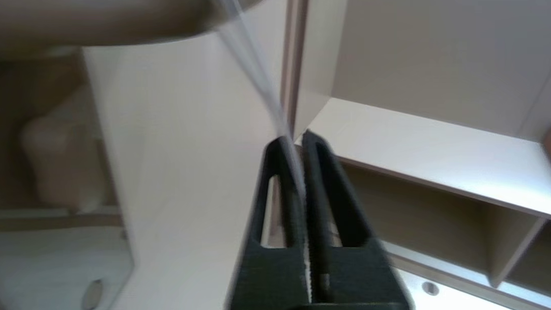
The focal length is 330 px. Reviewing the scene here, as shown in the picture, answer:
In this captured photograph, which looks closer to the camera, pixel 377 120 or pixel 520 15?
pixel 520 15

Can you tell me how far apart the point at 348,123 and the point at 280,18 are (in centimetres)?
52.7

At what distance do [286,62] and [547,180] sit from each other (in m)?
0.819

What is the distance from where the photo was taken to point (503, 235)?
3.452ft

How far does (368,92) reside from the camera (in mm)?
1279

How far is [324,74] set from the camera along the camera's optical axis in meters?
1.205

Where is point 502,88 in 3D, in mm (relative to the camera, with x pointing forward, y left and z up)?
(1096, -735, 216)

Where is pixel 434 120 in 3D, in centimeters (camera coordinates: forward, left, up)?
(123.2, -58.1, 12.4)

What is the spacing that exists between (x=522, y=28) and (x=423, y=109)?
362mm

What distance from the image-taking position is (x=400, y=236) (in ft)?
3.979

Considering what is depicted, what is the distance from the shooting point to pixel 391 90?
1.239 metres

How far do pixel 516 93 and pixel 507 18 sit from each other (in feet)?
0.789

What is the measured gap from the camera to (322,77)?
119.1cm

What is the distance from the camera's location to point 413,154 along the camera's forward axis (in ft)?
3.531

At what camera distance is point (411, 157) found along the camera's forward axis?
1.067 meters

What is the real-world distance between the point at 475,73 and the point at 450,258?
2.045 ft

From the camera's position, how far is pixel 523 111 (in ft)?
3.619

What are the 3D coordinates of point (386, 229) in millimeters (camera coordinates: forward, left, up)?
(1237, -409, -278)

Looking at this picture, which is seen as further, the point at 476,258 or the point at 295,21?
the point at 476,258

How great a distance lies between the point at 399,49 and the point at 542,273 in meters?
0.858
